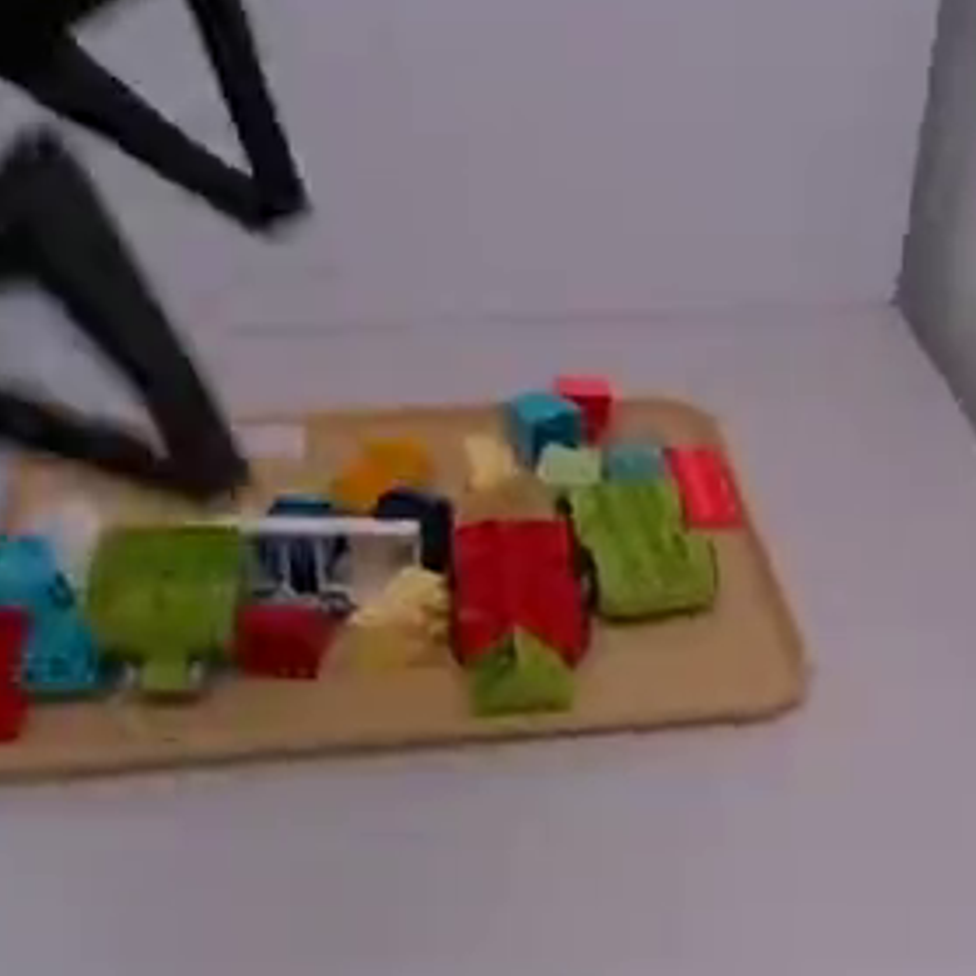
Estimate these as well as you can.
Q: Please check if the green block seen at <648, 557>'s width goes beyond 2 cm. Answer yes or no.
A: Yes.
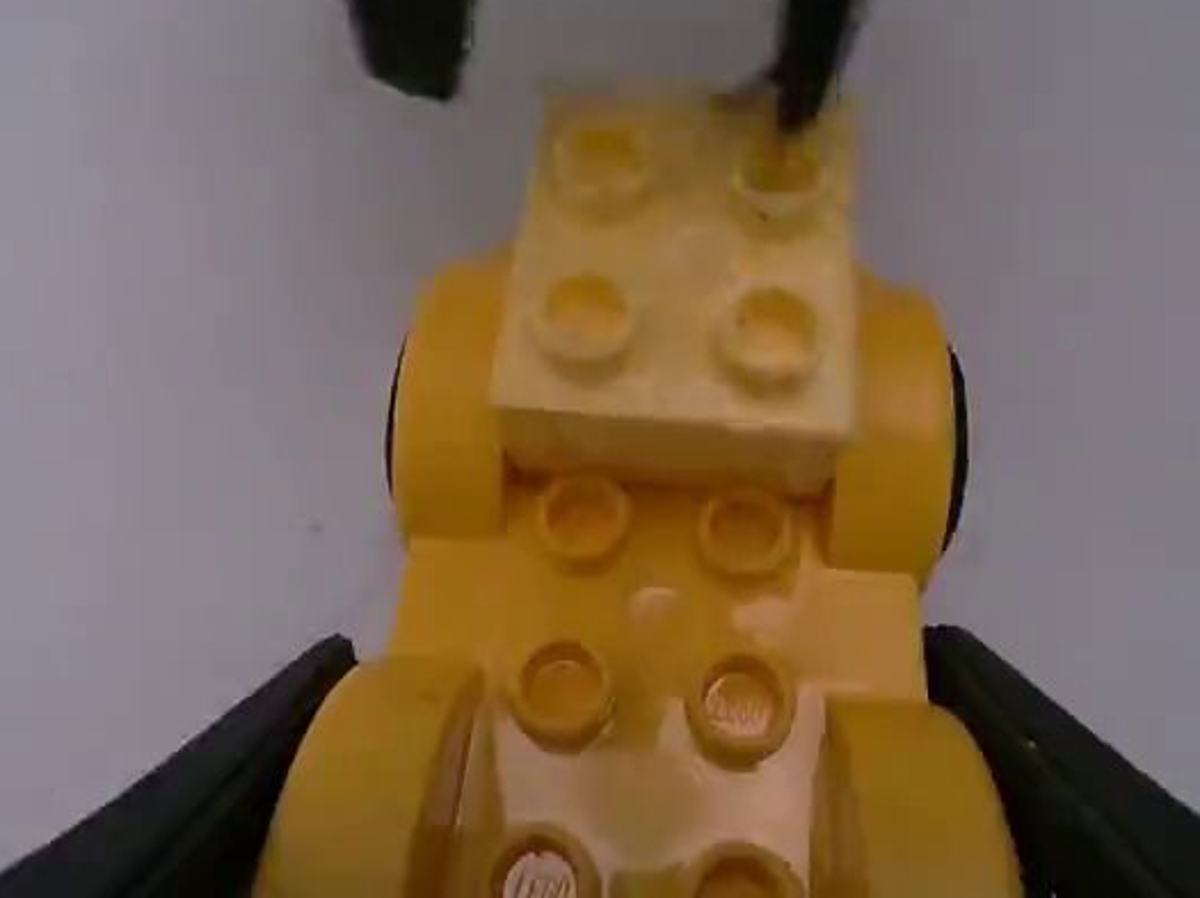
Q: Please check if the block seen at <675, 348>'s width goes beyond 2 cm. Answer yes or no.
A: Yes.
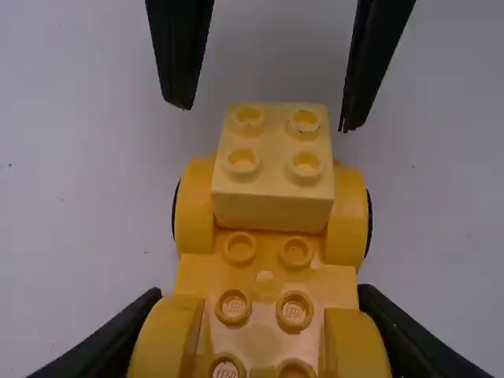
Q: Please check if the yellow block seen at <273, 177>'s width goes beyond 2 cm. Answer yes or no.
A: Yes.
